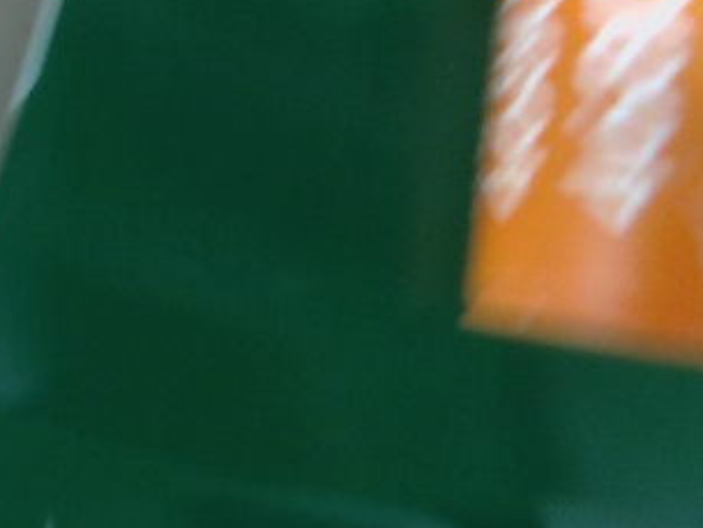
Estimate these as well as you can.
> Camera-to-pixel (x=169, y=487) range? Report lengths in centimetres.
The distance between the lens and pixel (x=169, y=487) is 20.1 centimetres.
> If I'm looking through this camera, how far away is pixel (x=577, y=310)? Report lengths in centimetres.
Pixel (x=577, y=310) is at a depth of 19.9 centimetres.
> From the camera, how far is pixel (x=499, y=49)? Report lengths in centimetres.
Pixel (x=499, y=49) is at a depth of 20.6 centimetres.
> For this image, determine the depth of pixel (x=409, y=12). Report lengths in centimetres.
The distance between the lens and pixel (x=409, y=12) is 20.6 centimetres.
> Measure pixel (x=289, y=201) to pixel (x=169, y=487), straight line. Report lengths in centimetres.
A straight line from pixel (x=289, y=201) to pixel (x=169, y=487) would be 5.8 centimetres long.
